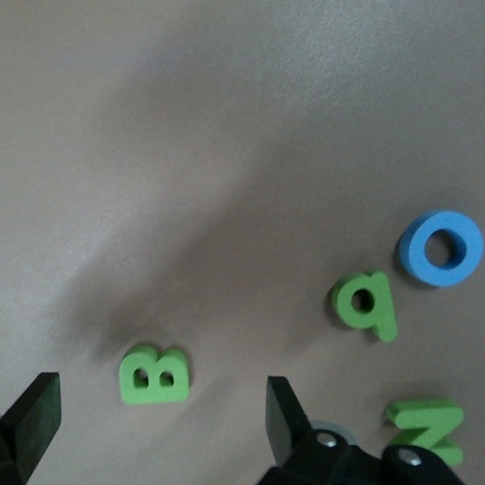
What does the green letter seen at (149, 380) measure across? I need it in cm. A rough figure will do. 3 centimeters
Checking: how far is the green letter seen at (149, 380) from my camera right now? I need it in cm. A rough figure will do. 18 centimeters
